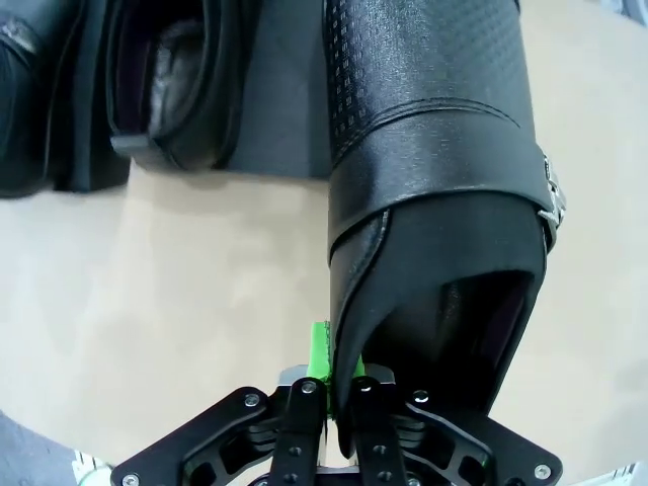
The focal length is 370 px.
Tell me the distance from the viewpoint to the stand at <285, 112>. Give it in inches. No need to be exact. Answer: 10 in
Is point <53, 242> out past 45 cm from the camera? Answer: no
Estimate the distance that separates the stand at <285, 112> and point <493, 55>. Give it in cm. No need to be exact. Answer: 17 cm
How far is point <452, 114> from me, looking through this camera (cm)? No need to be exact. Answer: 9 cm
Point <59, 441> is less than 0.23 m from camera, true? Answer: no
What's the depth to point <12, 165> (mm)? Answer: 184 mm
